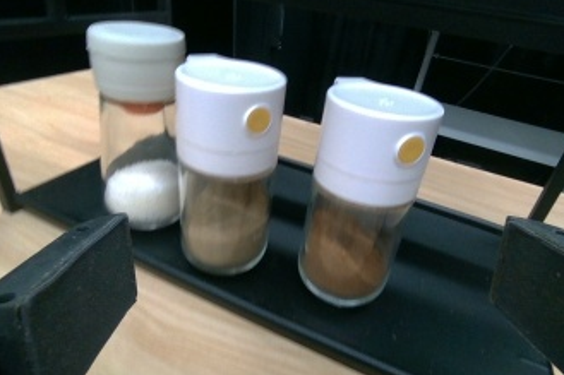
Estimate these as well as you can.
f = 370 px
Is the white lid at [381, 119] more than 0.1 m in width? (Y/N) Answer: N
